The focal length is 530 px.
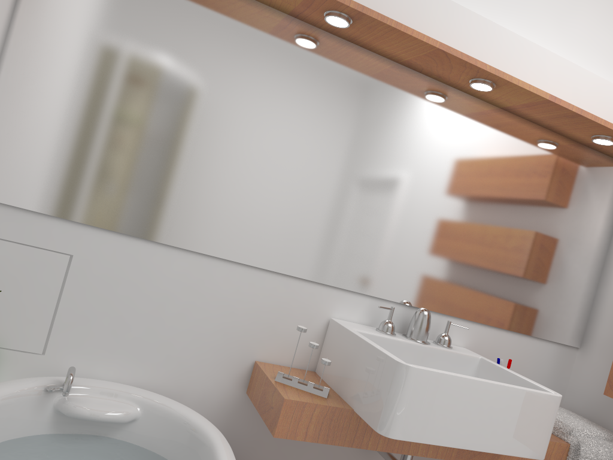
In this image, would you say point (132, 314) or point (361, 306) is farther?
point (361, 306)

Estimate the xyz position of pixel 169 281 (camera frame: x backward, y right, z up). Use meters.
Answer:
(-1.81, -0.47, -0.17)

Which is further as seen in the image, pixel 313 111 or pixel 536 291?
pixel 536 291

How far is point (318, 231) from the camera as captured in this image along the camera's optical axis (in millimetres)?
1975

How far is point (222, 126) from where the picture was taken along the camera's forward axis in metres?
1.82

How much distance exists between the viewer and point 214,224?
1.84m

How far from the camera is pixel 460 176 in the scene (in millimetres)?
2166

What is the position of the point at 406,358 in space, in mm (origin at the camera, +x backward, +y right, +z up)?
(-2006, 377, -485)

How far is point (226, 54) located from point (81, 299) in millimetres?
945

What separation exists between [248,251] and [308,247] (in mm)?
229

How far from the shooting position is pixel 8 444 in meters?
1.45

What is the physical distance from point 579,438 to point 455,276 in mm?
759

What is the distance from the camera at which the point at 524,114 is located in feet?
7.20

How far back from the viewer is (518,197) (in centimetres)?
228

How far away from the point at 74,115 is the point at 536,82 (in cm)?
170

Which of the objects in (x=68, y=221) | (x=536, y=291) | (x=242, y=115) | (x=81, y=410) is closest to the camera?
(x=81, y=410)

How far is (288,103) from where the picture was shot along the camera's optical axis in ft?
6.20

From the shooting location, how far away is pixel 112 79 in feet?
5.53

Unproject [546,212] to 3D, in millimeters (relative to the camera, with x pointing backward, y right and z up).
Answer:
(-2334, 1054, 78)

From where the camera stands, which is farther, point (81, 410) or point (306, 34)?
point (306, 34)

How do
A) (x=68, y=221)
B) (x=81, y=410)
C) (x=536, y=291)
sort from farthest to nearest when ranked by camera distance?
(x=536, y=291) → (x=68, y=221) → (x=81, y=410)

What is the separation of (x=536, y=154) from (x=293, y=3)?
1237 mm

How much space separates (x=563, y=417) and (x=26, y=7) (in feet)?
8.07
